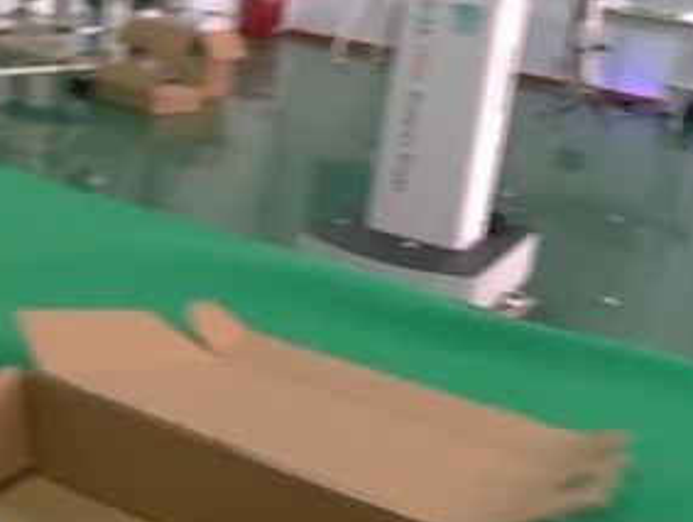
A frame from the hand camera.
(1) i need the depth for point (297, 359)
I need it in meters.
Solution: Depth: 0.65 m.
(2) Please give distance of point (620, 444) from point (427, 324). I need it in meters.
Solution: About 0.23 m apart.
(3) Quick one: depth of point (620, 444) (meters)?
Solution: I'd say 0.52 m.
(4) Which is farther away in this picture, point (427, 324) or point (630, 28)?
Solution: Probably point (630, 28).
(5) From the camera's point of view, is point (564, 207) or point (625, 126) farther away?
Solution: I'd go with point (625, 126).
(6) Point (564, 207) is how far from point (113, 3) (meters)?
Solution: That's roughly 2.84 m.
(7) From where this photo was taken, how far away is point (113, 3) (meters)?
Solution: The camera is 5.38 m from point (113, 3).
